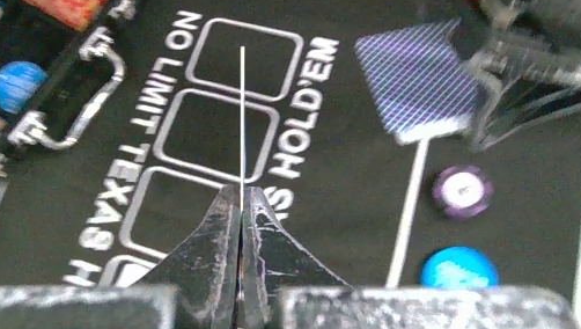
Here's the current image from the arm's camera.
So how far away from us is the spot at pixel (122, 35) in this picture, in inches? 18.4
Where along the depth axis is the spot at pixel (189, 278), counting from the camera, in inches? 3.2
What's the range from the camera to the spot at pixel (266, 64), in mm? 455
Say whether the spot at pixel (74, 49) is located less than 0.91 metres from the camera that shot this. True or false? true
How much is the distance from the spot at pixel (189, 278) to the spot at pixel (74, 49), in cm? 39.6
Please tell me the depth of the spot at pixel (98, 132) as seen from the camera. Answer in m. 0.437
